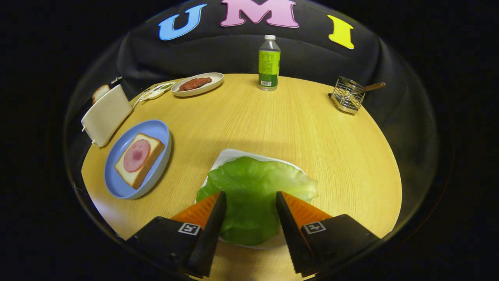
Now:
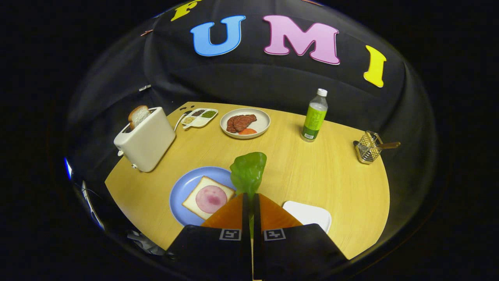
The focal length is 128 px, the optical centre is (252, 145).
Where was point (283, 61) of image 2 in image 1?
[240, 30]
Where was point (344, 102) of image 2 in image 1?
[312, 60]
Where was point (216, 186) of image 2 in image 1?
[144, 140]
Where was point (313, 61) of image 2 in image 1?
[270, 27]
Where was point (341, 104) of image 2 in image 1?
[309, 62]
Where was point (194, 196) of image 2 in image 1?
[124, 156]
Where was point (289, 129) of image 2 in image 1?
[246, 84]
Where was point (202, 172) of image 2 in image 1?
[138, 130]
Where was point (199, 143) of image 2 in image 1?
[150, 110]
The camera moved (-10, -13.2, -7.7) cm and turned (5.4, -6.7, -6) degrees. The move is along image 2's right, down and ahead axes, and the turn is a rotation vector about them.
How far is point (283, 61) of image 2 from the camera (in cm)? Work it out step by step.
In image 1: (240, 30)
Lens distortion: too large to triangulate
Estimated depth ~ 45.6 cm
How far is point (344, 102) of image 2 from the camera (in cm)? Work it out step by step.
In image 1: (312, 60)
Lens distortion: too large to triangulate
Estimated depth ~ 51.2 cm
